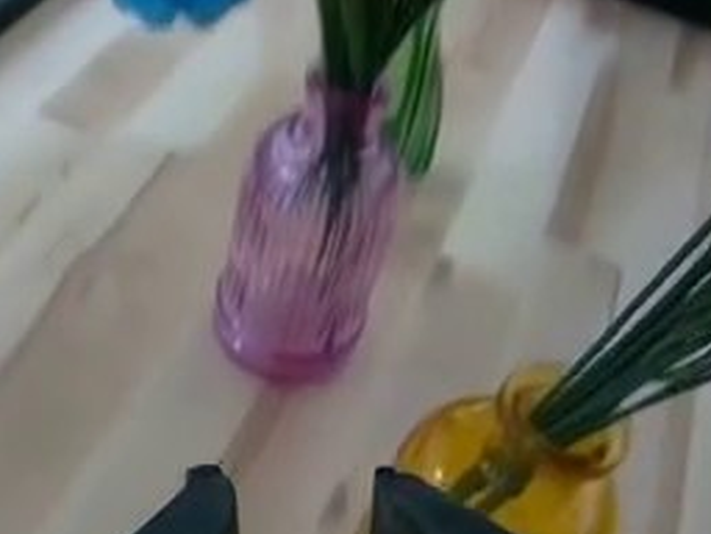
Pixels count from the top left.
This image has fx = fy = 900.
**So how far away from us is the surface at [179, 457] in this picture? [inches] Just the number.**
13.3

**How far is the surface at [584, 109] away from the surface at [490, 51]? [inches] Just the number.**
2.8

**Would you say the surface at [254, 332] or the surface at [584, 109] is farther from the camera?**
surface at [584, 109]

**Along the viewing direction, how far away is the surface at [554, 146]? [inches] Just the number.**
21.1

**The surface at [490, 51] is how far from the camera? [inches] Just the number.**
23.2

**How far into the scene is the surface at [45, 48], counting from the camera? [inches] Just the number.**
19.5

